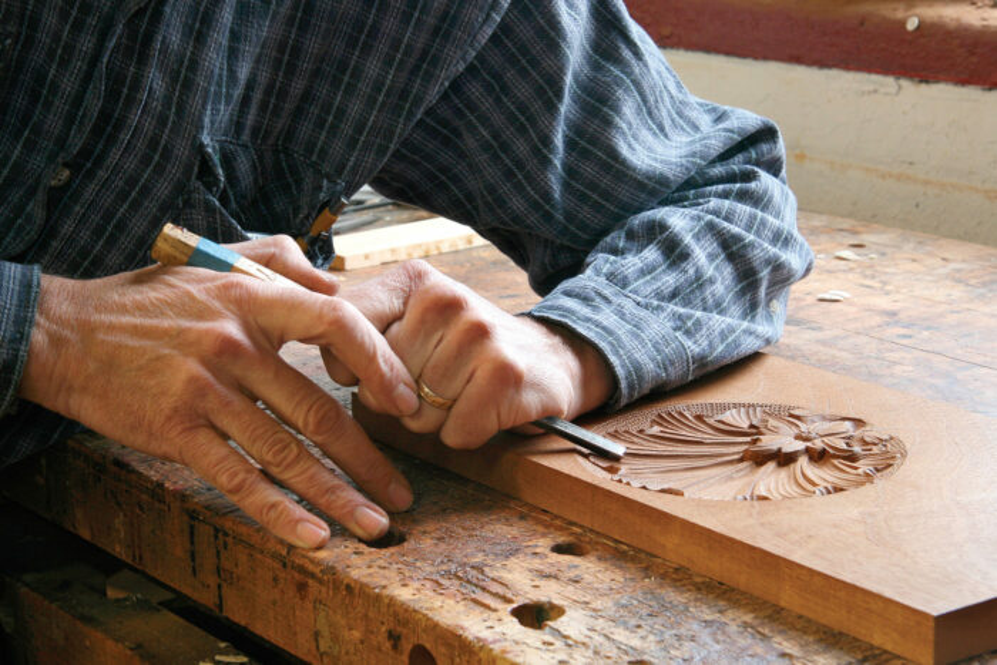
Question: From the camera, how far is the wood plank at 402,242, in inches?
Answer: 46.3 inches

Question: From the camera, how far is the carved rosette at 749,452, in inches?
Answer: 29.5 inches

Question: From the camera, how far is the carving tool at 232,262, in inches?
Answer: 29.4 inches

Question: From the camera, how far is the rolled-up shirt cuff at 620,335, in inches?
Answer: 32.3 inches

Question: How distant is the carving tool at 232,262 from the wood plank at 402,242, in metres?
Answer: 0.434 metres

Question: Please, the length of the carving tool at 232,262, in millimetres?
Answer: 226 millimetres

